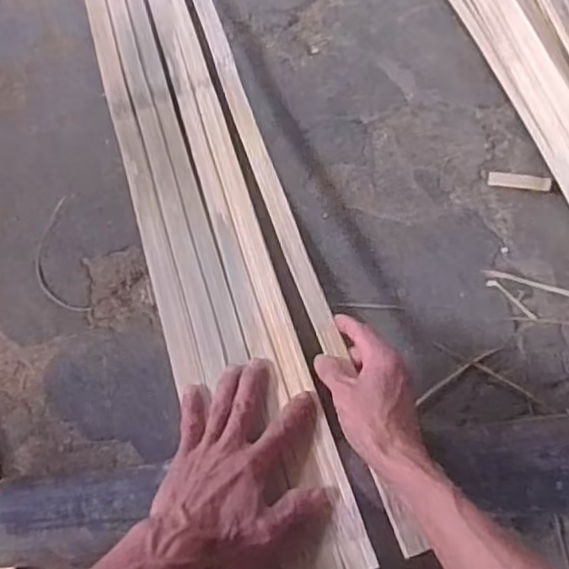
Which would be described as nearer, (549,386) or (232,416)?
(232,416)

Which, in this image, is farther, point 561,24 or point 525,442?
point 561,24

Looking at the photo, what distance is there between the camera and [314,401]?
0.518m

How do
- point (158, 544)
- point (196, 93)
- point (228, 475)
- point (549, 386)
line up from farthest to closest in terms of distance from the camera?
1. point (196, 93)
2. point (549, 386)
3. point (228, 475)
4. point (158, 544)

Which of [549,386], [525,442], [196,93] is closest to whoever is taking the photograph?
[525,442]

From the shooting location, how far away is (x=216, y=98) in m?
0.680

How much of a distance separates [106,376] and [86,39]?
0.399 m

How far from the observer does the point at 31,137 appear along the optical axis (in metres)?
0.685

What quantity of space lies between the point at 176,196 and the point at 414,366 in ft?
0.903

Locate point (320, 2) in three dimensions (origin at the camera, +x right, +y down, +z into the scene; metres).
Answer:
(0.044, -0.341, 0.762)

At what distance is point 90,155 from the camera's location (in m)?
0.669

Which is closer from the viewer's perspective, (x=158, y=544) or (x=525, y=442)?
(x=158, y=544)

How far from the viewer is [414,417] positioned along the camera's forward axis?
465mm

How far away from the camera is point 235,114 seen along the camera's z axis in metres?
0.652

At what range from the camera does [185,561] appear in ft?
1.333

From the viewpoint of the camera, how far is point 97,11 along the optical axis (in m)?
0.743

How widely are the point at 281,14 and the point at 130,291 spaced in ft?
1.260

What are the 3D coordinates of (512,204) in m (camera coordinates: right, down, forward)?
(0.227, -0.081, 0.657)

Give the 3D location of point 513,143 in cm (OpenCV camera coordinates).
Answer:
(23.9, -14.8, 68.2)

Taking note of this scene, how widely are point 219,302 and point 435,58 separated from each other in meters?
0.388

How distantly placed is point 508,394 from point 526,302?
9.0cm

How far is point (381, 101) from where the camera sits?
27.75 inches

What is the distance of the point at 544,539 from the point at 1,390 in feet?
1.576
